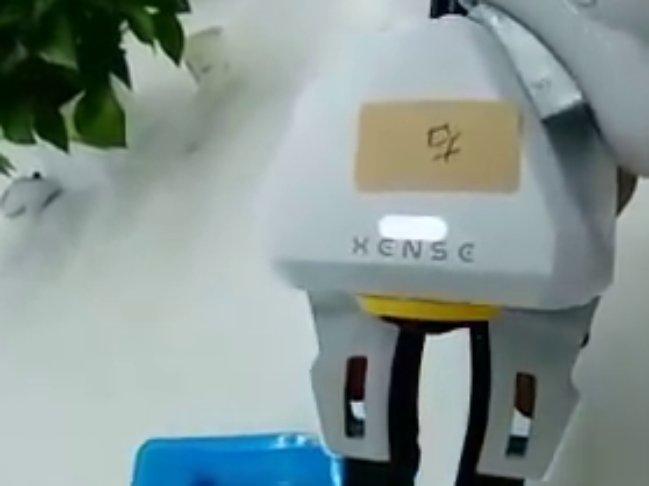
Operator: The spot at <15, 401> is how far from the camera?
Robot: 376 millimeters.
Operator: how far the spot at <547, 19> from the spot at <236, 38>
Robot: 899 millimeters.
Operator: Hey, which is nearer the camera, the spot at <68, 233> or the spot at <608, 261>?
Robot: The spot at <608, 261>.
